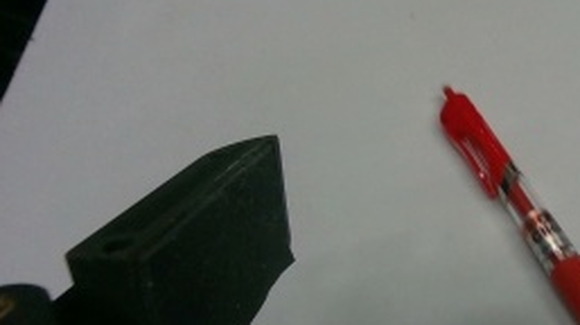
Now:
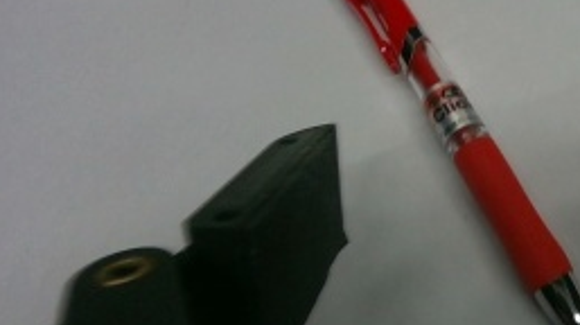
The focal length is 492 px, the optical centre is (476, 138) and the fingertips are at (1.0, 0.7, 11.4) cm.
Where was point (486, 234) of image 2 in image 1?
out of view
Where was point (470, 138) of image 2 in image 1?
[563, 257]
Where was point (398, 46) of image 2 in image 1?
[497, 177]
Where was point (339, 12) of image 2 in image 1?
[442, 147]
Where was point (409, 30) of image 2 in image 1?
[507, 164]
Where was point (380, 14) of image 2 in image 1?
[478, 150]
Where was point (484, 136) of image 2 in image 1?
[574, 255]
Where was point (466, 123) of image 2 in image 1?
[558, 244]
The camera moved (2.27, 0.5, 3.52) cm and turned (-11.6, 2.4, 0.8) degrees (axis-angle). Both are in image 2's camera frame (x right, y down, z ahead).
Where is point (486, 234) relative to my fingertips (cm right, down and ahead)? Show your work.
In image 1: out of view, so can't triangulate
Estimated depth ≈ 12.1 cm
Right of the camera = (x - centre x) × depth / focal length = (486 - 476) × 12.1 / 492 = 0.2 cm
Down from the camera = (y - centre y) × depth / focal length = (234 - 138) × 12.1 / 492 = 2.4 cm
Offset = (right, down, depth) - fingertips = (0.2, 2.4, 12.1) - (1.0, 0.7, 11.4) = (-0.8, 1.7, 0.7) cm
Would closing now pinch that exact spot? maybe
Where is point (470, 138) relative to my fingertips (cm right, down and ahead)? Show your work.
In image 1: (563, 257)
Lens distortion: small
Without the rotation = (563, 257) rotated by (11.6, -2.4, -0.8) degrees = (541, 154)
Shift in x = 541 - 470 = 71 px
Pixels from centre = 541 - 476 = 65 px
Depth = (focal length × move right - pixels from centre × move ahead) / shift = (492 × 2.27 - 65 × 3.52) / 71 = (1116.84 - 228.8) / 71 = 888.04 / 71 = 12.5 cm
Right of the camera = (x - centre x) × depth / focal length = (470 - 476) × 12.5 / 492 = -0.2 cm
Down from the camera = (y - centre y) × depth / focal length = (138 - 138) × 12.5 / 492 = 0.0 cm
Offset = (right, down, depth) - fingertips = (-0.2, 0.0, 12.5) - (1.0, 0.7, 11.4) = (-1.2, -0.7, 1.1) cm
Would closing now pinch that exact spot? maybe
